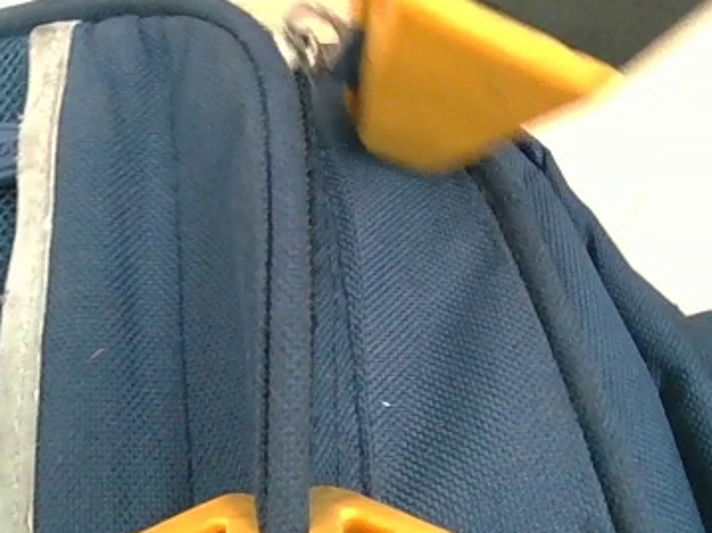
Query: Please tell me the depth of pixel 643,458 as seen from the camera. (Unit: millimetres) No need to be exact.
Result: 135
Query: Less than 300 millimeters between the lens and pixel 183,86? Return a boolean.
Result: true
Query: Say the depth of the student bag at 163,270. (Unit: millimetres) No need to be exact.
Result: 130
